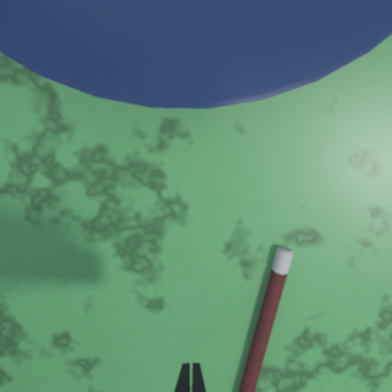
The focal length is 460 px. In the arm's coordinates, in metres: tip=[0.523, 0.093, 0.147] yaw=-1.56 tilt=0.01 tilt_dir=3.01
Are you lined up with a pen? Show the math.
Pen: at (266, 319)
Going straight down, the gripper lands at: (193, 282)
Error right in the picture: about 0.034 m
Error up in the picture: about -0.015 m
Picture right, in the arm's axes = (cos(yaw), sin(yaw)) = (cos(-1.56), sin(-1.56)) = (0.011, -1.000)
Picture up, in the arm's axes = (-sin(yaw), cos(yaw)) = (1.000, 0.011)
Move = error right * picture right + error up * picture up = 0.034 * (0.011, -1.000) + (-0.015) * (1.000, 0.011) = (-0.015, -0.034) m
Goal = tip + move = (0.523, 0.093) + (-0.015, -0.034) = (0.508, 0.059) m
Length of the move = sqrt((-0.015)^2 + (-0.034)^2) = 0.037 m
Lined up (within 0.02 m)? 0.037 >= 0.02, so no
